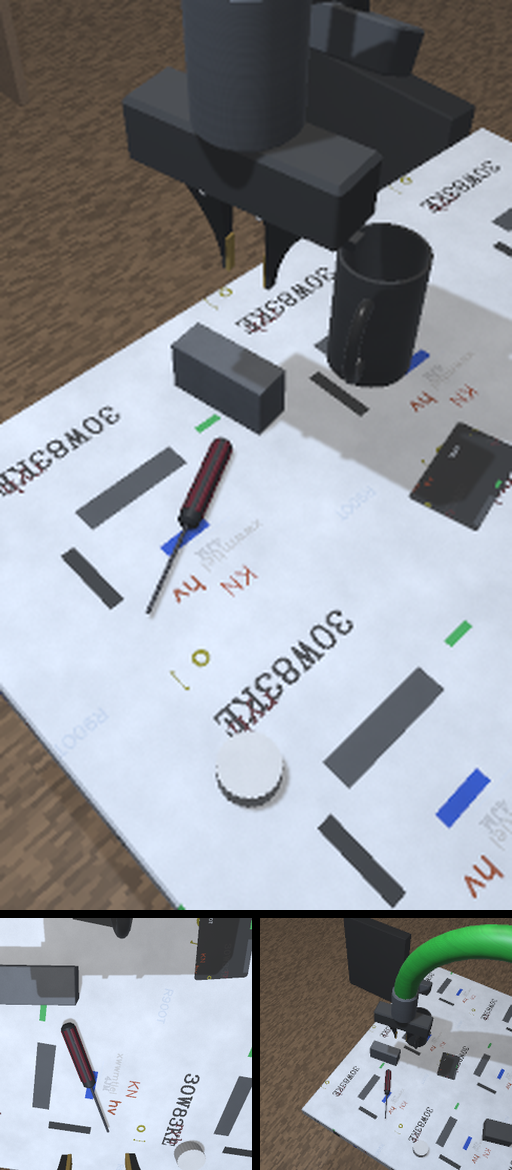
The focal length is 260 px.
Depth reading at the block near column 28, row 984 (centimetres)?
approximately 22.3 centimetres
Depth reading at the card near column 227, row 925 (centimetres)?
approximately 27.1 centimetres
Depth reading at the screwdriver near column 81, row 1060 (centimetres)?
approximately 28.1 centimetres
Depth reading at the cap near column 189, row 1156 (centimetres)?
approximately 33.5 centimetres
Depth reading at the point at column 99, row 1109 (centimetres)?
approximately 30.9 centimetres
Depth reading at the point at column 25, row 967 (centimetres)?
approximately 21.8 centimetres
Tell me how far it is between the card near column 227, row 925 and the block near column 28, row 984. Answer in centimetres.
approximately 19.5 centimetres
How far into the scene is the point at column 131, row 981, counting from the camera (centimetres)?
approximately 27.7 centimetres
